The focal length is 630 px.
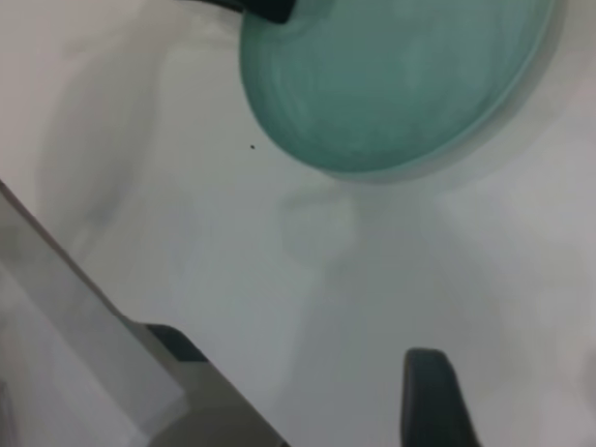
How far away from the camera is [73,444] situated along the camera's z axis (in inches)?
36.98

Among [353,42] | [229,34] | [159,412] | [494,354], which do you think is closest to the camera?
[494,354]

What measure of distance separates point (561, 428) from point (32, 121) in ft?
1.628

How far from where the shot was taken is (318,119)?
0.403 m

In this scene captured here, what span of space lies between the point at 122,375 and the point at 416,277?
67.6 centimetres

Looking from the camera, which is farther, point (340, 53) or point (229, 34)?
point (229, 34)

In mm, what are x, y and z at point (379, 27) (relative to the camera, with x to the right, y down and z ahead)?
(50, -120, 391)

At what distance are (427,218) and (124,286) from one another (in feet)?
0.792

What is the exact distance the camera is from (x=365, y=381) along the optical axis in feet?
1.166

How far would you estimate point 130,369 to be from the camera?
2.982ft

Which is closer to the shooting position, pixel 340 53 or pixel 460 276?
pixel 460 276

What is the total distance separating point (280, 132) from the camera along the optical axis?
0.402 meters

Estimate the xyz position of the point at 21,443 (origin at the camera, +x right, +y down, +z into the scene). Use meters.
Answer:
(-0.448, 0.357, 1.019)

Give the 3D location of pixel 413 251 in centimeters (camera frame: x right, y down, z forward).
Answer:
(6.5, 1.6, 35.4)

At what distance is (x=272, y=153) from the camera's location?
42.1cm

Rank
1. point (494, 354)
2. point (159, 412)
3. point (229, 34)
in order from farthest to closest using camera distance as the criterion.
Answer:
point (159, 412) → point (229, 34) → point (494, 354)

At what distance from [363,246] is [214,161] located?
0.448 ft

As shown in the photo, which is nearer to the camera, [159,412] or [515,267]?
[515,267]

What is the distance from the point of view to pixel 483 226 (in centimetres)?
33.6

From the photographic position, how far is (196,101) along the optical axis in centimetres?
46.9

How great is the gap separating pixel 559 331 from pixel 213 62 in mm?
300

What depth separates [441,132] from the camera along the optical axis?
1.162 feet

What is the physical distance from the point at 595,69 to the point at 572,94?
0.051 feet
